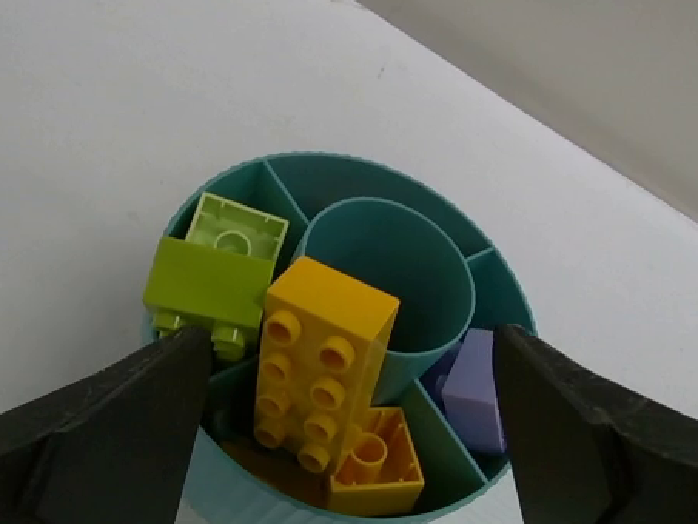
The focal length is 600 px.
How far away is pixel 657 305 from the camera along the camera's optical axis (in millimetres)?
429

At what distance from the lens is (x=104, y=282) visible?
0.951 ft

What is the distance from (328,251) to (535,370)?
0.125m

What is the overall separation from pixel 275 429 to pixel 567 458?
0.341 feet

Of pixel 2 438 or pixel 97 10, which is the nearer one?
pixel 2 438

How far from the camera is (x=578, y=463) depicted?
87 millimetres

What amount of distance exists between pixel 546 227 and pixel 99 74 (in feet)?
1.021

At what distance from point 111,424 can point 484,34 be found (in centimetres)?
49.5

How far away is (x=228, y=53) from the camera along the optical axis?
1.358 feet

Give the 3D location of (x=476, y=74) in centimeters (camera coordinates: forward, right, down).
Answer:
(53.8, 11.5, -16.8)

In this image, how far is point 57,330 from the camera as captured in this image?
27.0 centimetres

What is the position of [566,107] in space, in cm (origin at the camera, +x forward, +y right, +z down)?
(52.3, 19.1, -13.6)

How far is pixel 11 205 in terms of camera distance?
29.5cm

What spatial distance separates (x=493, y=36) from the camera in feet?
1.674

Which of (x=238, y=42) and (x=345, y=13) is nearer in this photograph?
(x=238, y=42)

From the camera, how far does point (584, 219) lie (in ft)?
1.491

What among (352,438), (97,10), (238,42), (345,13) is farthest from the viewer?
(345,13)

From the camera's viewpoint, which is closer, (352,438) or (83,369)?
(352,438)

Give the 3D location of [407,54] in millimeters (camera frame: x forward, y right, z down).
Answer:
(492, 48, -169)

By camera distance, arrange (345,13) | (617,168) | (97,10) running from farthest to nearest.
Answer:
(617,168), (345,13), (97,10)

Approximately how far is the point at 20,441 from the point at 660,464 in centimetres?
7.7

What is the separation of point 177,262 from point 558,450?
11.2cm

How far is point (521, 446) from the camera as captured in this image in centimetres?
12.0
